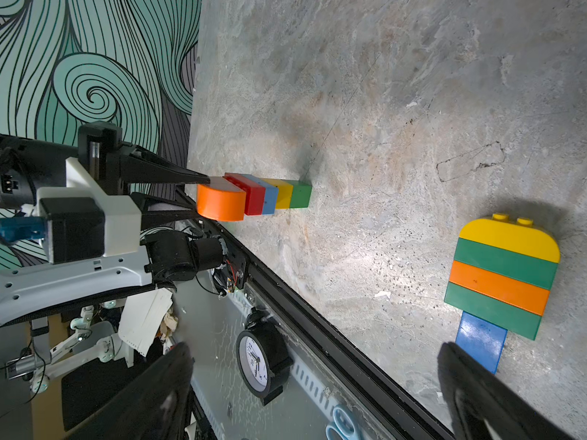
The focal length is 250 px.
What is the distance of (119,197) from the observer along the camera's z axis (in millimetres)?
181

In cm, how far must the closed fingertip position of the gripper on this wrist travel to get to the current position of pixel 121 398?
5.9

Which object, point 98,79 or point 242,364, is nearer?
point 242,364

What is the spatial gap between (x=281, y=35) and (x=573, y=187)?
16.13 inches

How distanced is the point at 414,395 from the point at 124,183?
1.194 feet

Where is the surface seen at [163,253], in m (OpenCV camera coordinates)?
(-0.231, 0.056, 0.460)

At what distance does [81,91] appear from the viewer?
0.57m

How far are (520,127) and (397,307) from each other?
201mm

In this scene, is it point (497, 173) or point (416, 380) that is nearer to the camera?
point (497, 173)

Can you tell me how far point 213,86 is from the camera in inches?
22.27

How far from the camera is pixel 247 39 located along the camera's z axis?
46.6cm

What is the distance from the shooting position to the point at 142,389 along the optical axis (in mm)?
75

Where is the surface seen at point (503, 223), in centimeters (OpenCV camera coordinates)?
(16.4, 0.3, 18.3)

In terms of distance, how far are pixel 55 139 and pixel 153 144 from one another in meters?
0.19

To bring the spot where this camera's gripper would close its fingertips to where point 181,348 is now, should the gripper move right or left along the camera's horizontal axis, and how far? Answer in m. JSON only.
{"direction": "left", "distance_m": 0.048}

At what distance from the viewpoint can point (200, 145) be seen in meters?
0.63

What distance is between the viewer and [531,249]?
17.2 centimetres

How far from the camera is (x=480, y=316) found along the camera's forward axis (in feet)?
0.65

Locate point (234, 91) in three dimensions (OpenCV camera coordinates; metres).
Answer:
(-0.116, -0.242, 0.505)

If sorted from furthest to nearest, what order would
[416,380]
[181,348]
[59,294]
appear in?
[59,294] → [416,380] → [181,348]

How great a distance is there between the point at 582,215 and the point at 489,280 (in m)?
0.08

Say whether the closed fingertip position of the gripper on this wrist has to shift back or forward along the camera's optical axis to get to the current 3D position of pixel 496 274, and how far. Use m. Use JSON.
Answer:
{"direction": "forward", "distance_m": 0.092}

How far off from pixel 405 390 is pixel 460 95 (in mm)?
301

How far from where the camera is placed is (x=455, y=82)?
0.23 metres

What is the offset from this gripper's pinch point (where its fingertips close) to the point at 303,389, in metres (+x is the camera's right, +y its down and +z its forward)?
(0.010, 0.206, 0.307)

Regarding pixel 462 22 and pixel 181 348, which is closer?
pixel 181 348

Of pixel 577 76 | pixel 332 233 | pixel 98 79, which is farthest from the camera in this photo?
pixel 98 79
